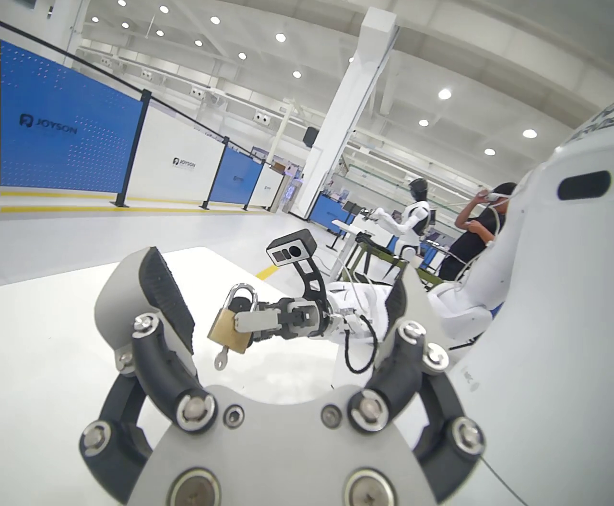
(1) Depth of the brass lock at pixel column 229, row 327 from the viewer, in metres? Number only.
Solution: 0.24
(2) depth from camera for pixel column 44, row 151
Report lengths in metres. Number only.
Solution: 1.56
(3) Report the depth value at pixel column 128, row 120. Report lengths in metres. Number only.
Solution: 2.03
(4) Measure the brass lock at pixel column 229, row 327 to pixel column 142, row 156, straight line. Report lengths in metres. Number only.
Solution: 2.83
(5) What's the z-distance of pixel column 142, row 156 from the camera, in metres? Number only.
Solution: 2.36
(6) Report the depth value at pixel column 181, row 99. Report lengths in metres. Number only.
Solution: 5.82
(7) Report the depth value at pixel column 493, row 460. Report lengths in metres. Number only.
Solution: 0.17
